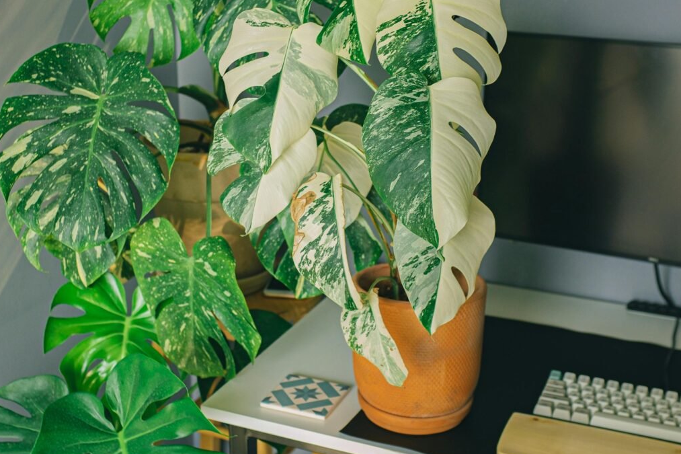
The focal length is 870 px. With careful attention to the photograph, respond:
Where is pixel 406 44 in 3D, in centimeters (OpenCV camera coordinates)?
(8, -22, 102)

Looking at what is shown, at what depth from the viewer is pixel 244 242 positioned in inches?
65.4

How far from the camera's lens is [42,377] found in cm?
131

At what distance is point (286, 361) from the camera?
1433 mm

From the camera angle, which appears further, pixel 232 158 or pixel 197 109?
pixel 197 109

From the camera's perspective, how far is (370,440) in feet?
3.93

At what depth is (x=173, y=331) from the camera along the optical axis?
133 cm

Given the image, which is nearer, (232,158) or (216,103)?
(232,158)

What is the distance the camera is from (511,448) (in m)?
1.15

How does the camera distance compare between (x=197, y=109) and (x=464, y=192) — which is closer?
(x=464, y=192)

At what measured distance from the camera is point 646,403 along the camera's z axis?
48.7 inches

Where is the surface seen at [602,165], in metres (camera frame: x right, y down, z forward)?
(0.43, -0.10, 1.42)

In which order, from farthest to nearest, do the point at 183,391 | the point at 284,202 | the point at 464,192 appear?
the point at 183,391
the point at 284,202
the point at 464,192

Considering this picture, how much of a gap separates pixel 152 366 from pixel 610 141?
797 millimetres

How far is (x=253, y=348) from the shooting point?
1.32 m

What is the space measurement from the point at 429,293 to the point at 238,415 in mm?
410

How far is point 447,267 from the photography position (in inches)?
39.7

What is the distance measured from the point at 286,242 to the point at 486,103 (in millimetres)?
419

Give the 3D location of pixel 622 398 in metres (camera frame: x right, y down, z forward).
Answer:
(0.41, 0.25, 1.25)

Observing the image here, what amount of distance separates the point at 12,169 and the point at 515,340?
2.75 ft

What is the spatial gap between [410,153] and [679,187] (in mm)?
619

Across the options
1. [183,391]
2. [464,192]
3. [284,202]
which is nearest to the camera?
[464,192]

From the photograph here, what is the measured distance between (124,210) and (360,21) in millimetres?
434
